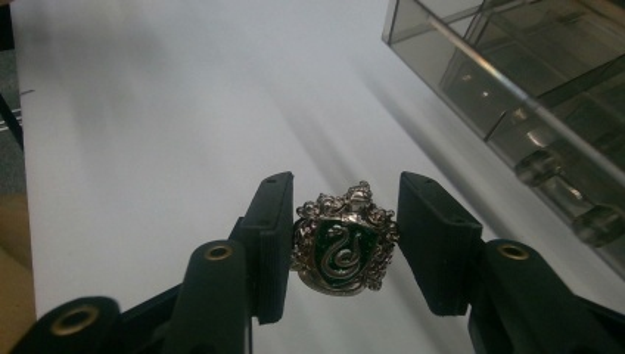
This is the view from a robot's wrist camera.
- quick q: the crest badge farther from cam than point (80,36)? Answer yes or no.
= no
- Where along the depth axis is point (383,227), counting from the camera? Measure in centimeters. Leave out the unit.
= 8.5
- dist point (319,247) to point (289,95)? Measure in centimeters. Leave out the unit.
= 17.7
